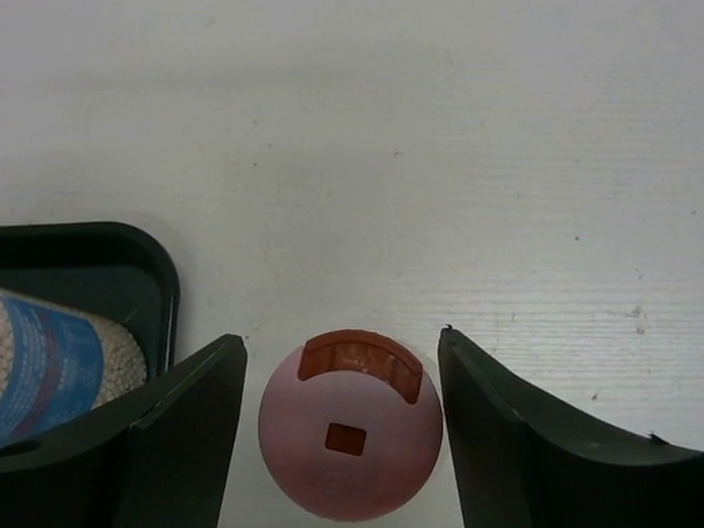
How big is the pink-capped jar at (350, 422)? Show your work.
True size: about 4.6 cm
Edge pixels: (350, 331), (350, 520)
Apparent size = 520 - 331 = 189 px
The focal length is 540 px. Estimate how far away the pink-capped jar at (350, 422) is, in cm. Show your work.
Depth = focal length * true size / apparent size = 540 * 4.6 / 189 = 13.1 cm
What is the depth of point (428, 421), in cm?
13.0
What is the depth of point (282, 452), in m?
0.131
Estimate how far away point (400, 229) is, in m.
0.254
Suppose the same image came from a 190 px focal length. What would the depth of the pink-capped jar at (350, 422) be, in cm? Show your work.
Depth = focal length * true size / apparent size = 190 * 4.6 / 189 = 4.6 cm
